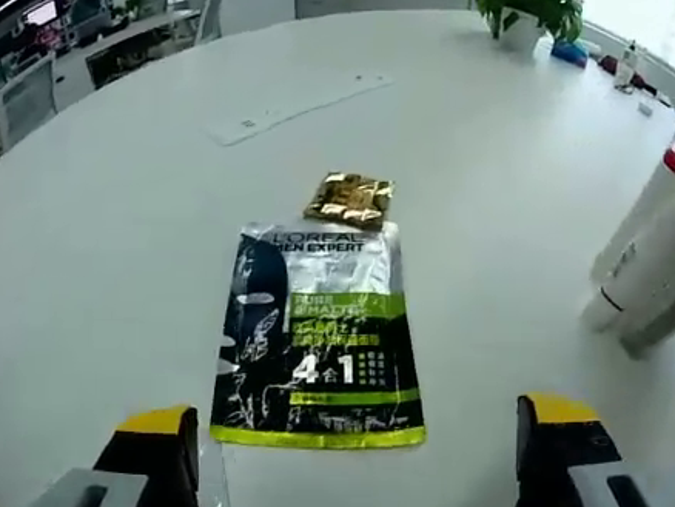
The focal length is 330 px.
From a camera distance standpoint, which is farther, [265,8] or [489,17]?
[265,8]

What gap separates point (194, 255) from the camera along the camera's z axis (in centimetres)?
23.9

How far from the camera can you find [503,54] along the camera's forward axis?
637 millimetres

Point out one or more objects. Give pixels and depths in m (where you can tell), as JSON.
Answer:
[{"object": "small clear sachet", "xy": [213, 476]}, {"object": "small gold sachet", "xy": [350, 198], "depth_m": 0.269}, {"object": "white round table", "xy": [102, 238], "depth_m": 0.255}, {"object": "flat white strip", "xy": [293, 107], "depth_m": 0.389}]

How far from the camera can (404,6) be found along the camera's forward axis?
217.3 cm

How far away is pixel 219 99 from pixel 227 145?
14.9 centimetres

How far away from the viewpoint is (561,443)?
5.7 centimetres

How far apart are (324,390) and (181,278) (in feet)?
0.445

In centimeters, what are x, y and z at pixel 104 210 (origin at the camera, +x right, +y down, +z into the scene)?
(-24.9, -4.5, 28.0)

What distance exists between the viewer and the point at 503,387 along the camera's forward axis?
0.166 meters

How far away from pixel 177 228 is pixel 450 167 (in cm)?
26.1

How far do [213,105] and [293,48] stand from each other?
0.976 feet

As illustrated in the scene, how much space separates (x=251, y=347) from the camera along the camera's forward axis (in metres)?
0.186

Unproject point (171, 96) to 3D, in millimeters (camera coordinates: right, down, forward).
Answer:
(-286, -266, 459)

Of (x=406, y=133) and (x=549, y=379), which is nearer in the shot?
(x=549, y=379)

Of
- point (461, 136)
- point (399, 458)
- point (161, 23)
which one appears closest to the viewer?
point (399, 458)

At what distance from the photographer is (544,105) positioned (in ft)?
1.414

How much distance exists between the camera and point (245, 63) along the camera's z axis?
536 millimetres
